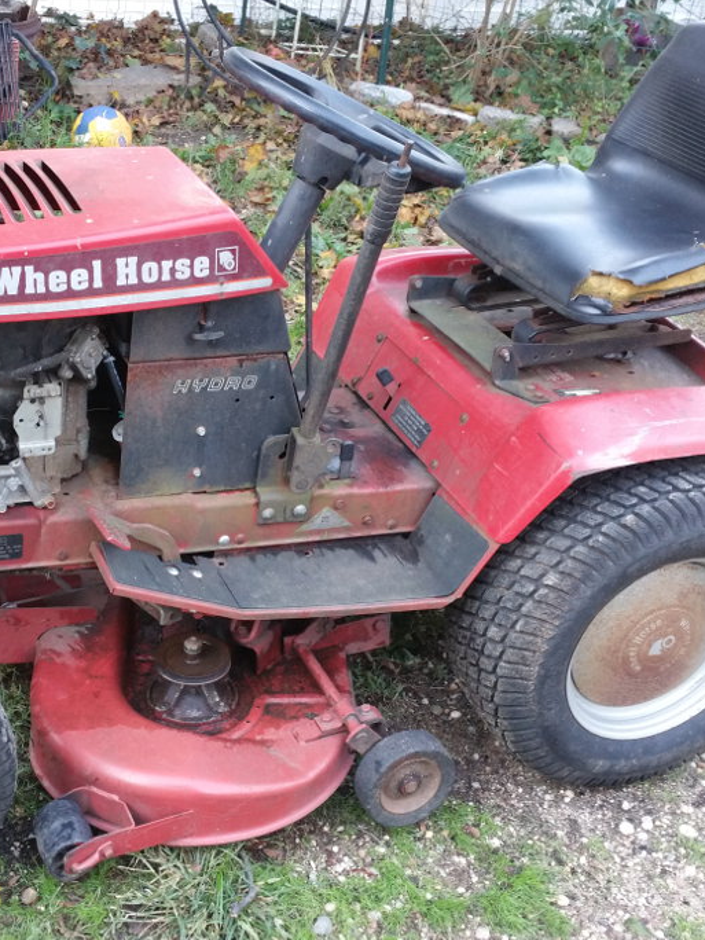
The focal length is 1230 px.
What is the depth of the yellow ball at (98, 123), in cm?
545.3
